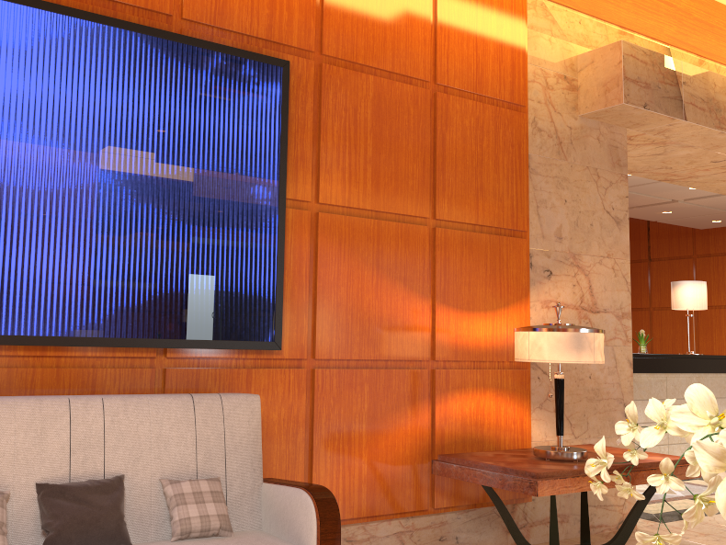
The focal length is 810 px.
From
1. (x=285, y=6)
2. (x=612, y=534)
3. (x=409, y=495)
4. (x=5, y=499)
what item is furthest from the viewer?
(x=612, y=534)

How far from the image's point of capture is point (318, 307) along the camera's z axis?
4.15 metres

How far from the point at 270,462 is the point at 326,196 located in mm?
1366

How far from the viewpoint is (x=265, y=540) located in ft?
10.6

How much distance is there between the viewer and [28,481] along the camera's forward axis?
2.98 meters

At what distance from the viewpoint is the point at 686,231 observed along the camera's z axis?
43.2ft

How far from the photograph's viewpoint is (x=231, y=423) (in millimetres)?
3507

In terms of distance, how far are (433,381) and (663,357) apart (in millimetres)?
4684

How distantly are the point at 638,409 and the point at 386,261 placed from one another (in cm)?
485

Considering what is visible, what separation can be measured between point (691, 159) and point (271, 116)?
13.7 feet

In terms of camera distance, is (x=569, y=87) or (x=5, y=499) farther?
(x=569, y=87)

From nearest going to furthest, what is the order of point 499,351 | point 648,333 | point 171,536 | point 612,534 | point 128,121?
point 171,536
point 128,121
point 499,351
point 612,534
point 648,333

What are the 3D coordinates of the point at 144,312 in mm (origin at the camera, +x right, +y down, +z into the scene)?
(-959, 174, 3546)

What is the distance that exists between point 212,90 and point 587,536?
310 cm

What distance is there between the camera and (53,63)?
3365mm

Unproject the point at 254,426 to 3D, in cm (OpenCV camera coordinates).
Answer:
(-48, 68, 358)

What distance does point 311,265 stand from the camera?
4.17m

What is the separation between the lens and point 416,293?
4544mm

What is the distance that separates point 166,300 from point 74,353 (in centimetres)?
45

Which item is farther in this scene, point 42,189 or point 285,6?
point 285,6

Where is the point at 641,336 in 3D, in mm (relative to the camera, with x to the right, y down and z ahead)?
(3009, 690, 9001)

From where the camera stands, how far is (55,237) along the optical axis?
3.33 m

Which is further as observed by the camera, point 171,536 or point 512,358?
point 512,358
